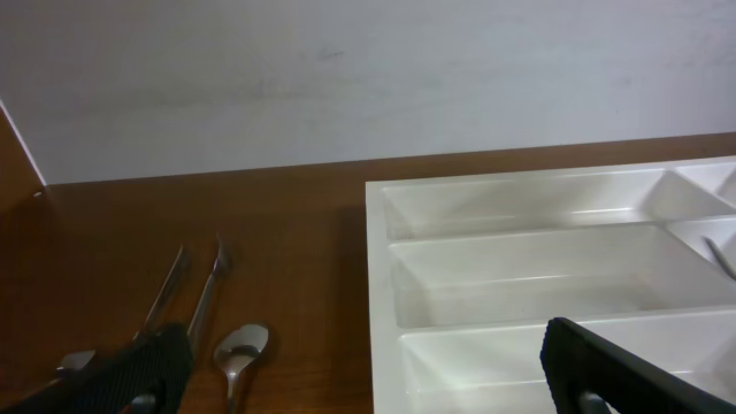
> Along the approach axis only, how far from the fingertips to the spoon at pixel (242, 346), in m?
around 0.153 metres
> What's the lateral misalignment of the spoon at pixel (242, 346) relative to the jaws, in m?
0.104 metres to the left
> Quick one: in the hand's frame, is the spoon at pixel (242, 346) up or down from the tool line, and how far, in m?
0.164 metres down
